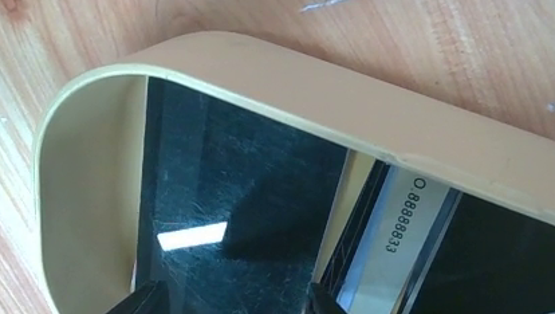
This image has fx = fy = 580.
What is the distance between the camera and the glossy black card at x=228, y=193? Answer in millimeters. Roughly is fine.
149 millimeters.

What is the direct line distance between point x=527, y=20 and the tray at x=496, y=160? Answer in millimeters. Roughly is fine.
34 millimeters.

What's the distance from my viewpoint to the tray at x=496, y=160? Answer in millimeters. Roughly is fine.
115 millimeters.

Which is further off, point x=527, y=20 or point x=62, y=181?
Point x=62, y=181.

